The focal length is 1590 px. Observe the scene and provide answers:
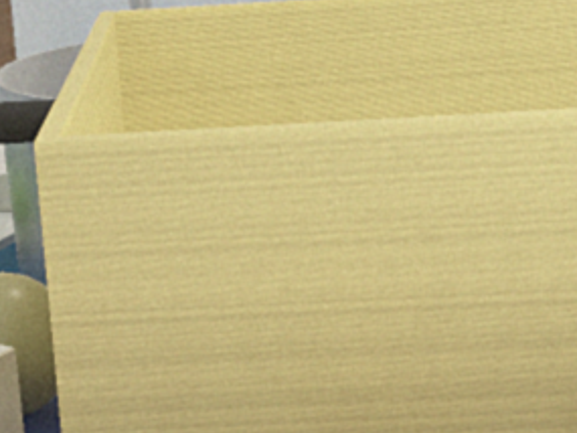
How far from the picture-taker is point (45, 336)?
27.39 inches

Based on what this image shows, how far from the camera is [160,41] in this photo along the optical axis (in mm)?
760

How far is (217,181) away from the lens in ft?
1.703

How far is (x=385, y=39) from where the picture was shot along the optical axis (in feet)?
2.504

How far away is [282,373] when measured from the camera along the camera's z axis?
539 mm

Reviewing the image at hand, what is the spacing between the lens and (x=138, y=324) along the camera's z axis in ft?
1.747

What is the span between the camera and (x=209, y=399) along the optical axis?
1.775 feet
